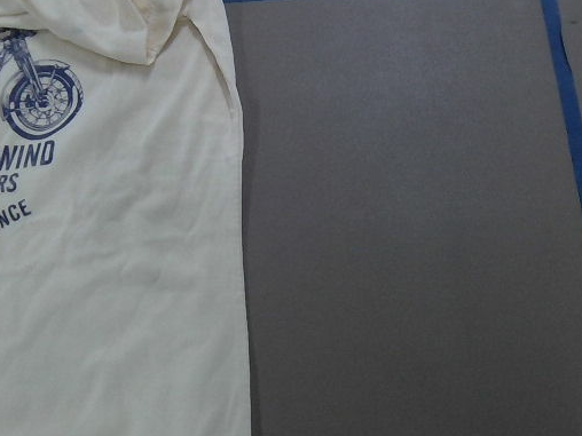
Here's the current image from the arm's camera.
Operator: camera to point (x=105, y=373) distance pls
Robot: The camera is 281 mm from point (x=105, y=373).
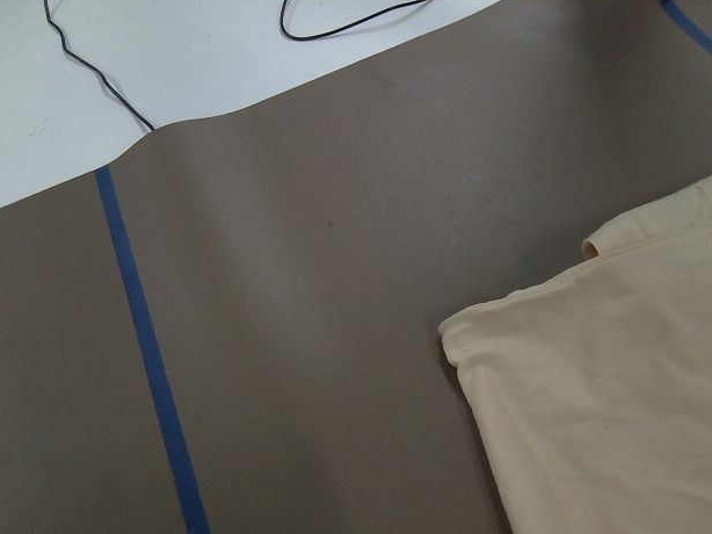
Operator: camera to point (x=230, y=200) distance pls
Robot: The camera is 337 mm from point (x=230, y=200).
